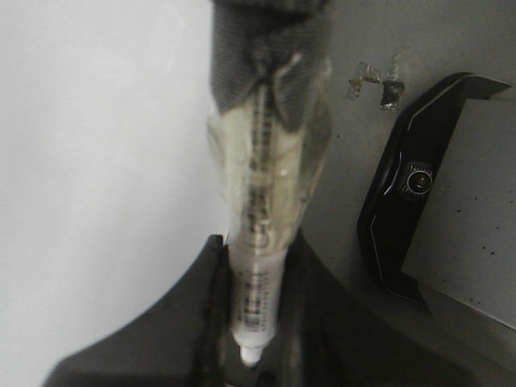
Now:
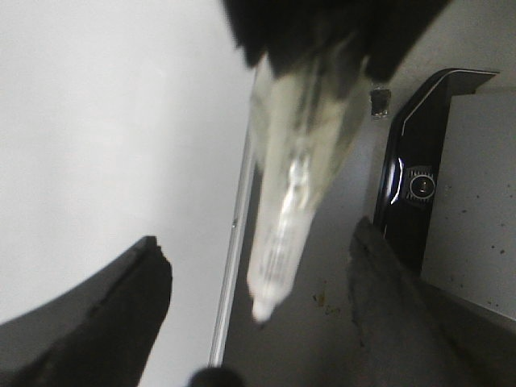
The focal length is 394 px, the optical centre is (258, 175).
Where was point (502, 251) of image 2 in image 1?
[492, 253]
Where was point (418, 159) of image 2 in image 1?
[420, 155]
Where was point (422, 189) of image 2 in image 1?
[418, 185]
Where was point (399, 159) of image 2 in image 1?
[400, 152]
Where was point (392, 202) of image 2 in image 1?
[384, 194]
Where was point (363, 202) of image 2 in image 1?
[355, 189]
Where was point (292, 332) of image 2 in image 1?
hidden
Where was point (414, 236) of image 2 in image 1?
[401, 229]
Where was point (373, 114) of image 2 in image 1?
[383, 104]
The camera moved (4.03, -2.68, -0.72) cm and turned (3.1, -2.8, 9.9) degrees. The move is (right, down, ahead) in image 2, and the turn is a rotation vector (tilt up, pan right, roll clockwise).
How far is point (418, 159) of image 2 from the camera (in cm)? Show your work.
Match in image 1: (420, 155)
Lens distortion: small
Corrected for the turn = (420, 155) rotated by (-3.1, 2.8, -9.9) degrees = (438, 146)
Parallax in x = 438 - 418 = 20 px
Pixels from centre = 438 - 258 = 180 px
Depth = (focal length * move right - pixels from centre * move ahead) / parallax = (394 * 4.03 - 180 * (-0.72)) / 20 = (1587.82 - (-129.6)) / 20 = 1717.42 / 20 = 85.9 cm
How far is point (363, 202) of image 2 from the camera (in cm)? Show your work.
Match in image 1: (355, 189)
Lens distortion: small
Corrected for the turn = (355, 189) rotated by (-3.1, 2.8, -9.9) degrees = (379, 192)
Parallax in x = 379 - 363 = 16 px
Pixels from centre = 379 - 258 = 121 px
Depth = (focal length * move right - pixels from centre * move ahead) / parallax = (394 * 4.03 - 121 * (-0.72)) / 16 = (1587.82 - (-87.12)) / 16 = 1674.94 / 16 = 104.7 cm
